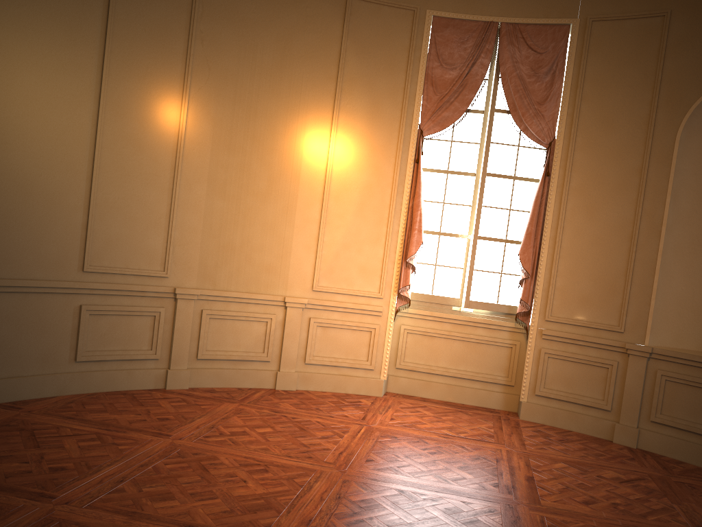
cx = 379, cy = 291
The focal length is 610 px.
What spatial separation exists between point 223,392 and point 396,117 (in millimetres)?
3039

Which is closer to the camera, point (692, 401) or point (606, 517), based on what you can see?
point (606, 517)

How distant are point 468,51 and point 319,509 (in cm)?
451

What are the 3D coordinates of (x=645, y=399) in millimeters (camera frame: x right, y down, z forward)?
(2310, 937, 5272)

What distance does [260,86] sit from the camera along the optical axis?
18.0 ft

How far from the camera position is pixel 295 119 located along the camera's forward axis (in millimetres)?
5640

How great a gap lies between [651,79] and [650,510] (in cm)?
363

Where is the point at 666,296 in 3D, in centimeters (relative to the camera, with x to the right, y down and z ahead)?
(253, 5, 536)

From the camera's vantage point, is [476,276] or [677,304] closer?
[677,304]

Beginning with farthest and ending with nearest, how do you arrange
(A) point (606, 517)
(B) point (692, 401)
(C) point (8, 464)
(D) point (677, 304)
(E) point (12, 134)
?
1. (D) point (677, 304)
2. (B) point (692, 401)
3. (E) point (12, 134)
4. (A) point (606, 517)
5. (C) point (8, 464)

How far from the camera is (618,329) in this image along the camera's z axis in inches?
213

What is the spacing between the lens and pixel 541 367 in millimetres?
5718

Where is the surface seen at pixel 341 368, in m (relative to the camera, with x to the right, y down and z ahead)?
(-0.37, 0.76, 5.97)

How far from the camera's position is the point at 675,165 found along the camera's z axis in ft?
17.0

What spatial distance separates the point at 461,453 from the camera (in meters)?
4.49

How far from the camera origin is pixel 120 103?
4778 mm

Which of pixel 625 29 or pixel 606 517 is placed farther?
pixel 625 29

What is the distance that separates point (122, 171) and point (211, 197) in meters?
0.78

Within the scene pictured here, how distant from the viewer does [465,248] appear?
20.1 feet

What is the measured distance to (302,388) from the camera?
5868mm

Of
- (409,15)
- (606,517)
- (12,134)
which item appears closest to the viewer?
(606,517)

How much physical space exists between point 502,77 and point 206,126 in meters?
2.80

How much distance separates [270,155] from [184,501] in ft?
11.1
